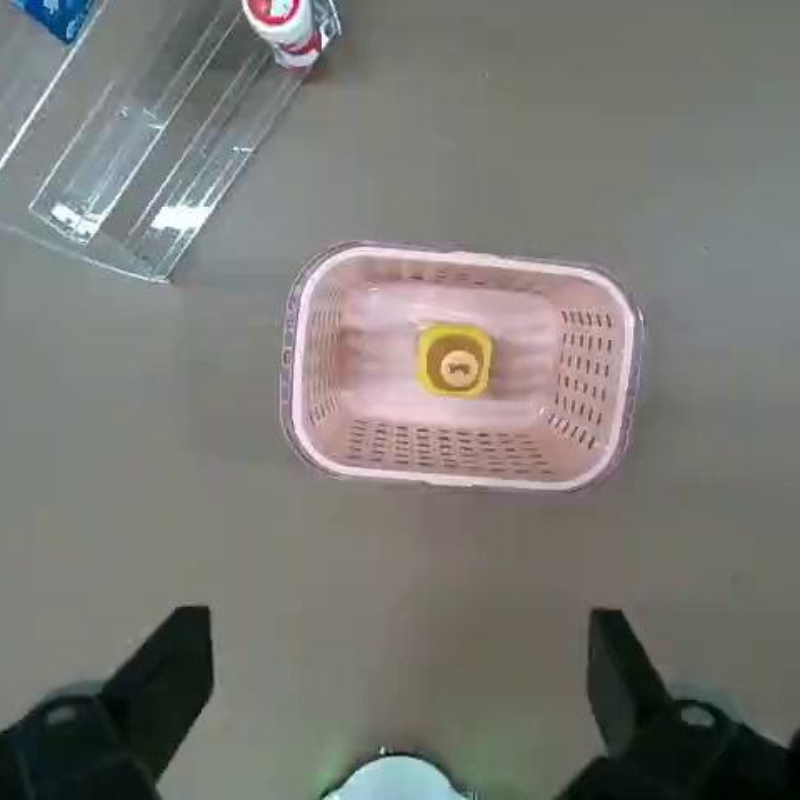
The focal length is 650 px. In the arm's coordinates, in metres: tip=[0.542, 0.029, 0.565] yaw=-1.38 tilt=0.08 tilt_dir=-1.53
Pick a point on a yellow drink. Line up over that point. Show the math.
Yellow drink: pixel (455, 360)
Spot straight below the gripper: (398, 385)
Gap right in the picture ~ 0.043 m
Gap up in the picture ~ 0.040 m
Picture right, in the arm's axes = (cos(yaw), sin(yaw)) = (cos(-1.38), sin(-1.38)) = (0.190, -0.982)
Picture up, in the arm's axes = (-sin(yaw), cos(yaw)) = (0.982, 0.190)
Move = gap right * picture right + gap up * picture up = 0.043 * (0.190, -0.982) + 0.040 * (0.982, 0.190) = (0.047, -0.035) m
Goal = tip + move = (0.542, 0.029) + (0.047, -0.035) = (0.589, -0.006) m
Distance to move = sqrt(0.047**2 + (-0.035)**2) = 0.059 m
Lined up to begin with (within 0.02 m)? 0.059 >= 0.02, so no
